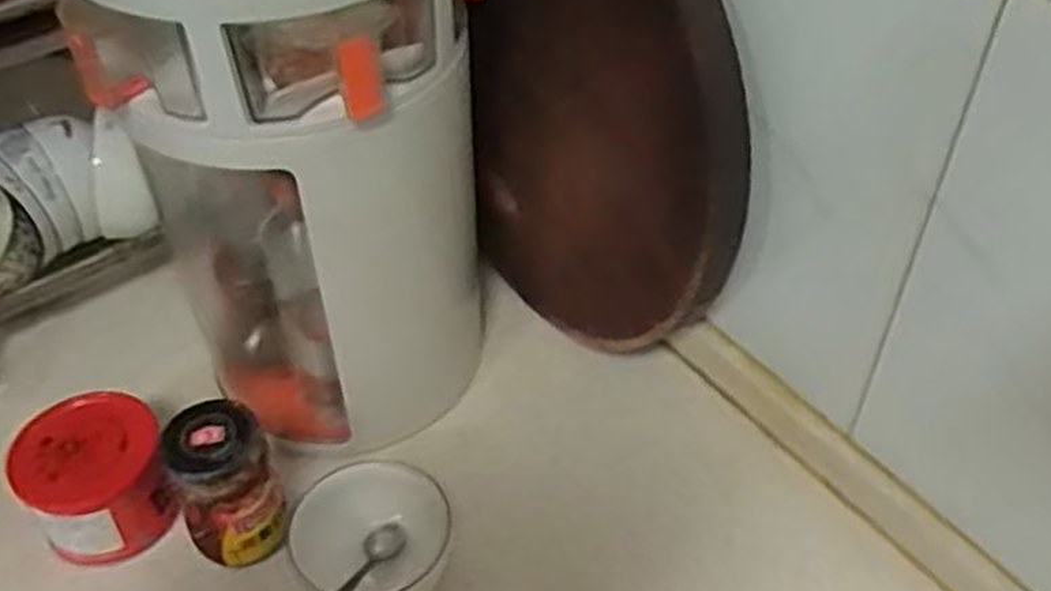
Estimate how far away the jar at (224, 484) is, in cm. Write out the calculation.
Endpoints: (196, 403), (252, 566)
Physical span ≈ 11.5 cm
Span in the image = √((252 - 196)² + (566 - 403)²) = 172 px
Focal length ≈ 1010 px
Distance from the camera = focal length × physical span / span in the image = 1010 × 11.5 / 172 = 67.5 cm
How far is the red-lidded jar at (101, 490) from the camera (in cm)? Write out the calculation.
Endpoints: (91, 391), (90, 566)
Physical span ≈ 12.0 cm
Span in the image = √((91 - 90)² + (566 - 391)²) = 175 px
Distance from the camera = focal length × physical span / span in the image = 1010 × 12.0 / 175 = 69.3 cm
